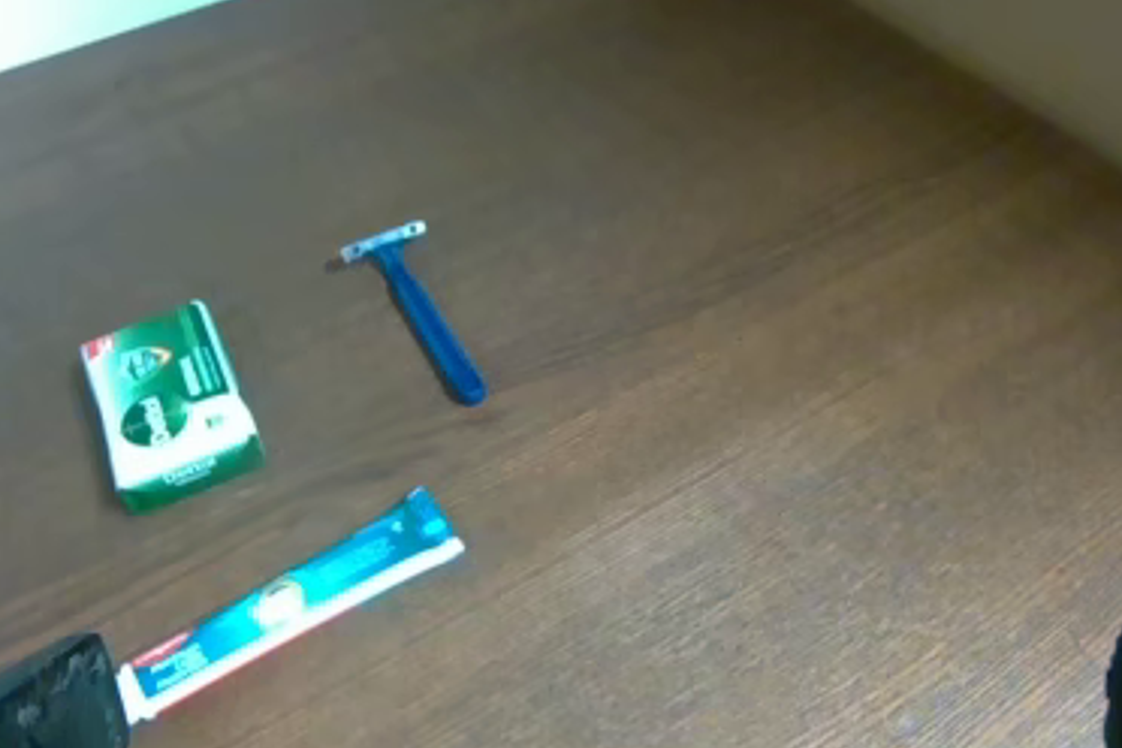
Measured across, the green packet comes to 5.6 centimeters.
Weighing the toothpaste tube located at (405, 544) against the blue razor located at (378, 245) for camera distance, the nearer is the toothpaste tube.
The camera is separated from the green packet by 40.2 centimeters.
